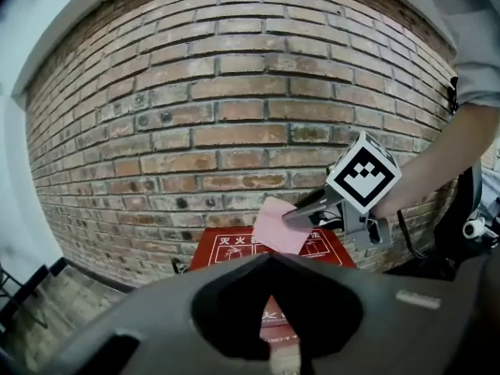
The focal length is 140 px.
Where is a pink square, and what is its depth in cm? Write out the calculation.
Pixel: (272, 232)
Edges: (258, 215), (306, 238)
Span in pixels = sqrt((306 - 258)^2 + (238 - 215)^2) = 53 px
Actual span ≈ 10.3 cm
Distance from the camera = focal length * actual span / span in pixels = 140 * 10.3 / 53 = 27.2 cm
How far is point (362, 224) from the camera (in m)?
0.171
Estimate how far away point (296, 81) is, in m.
0.297
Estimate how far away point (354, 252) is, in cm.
51.2
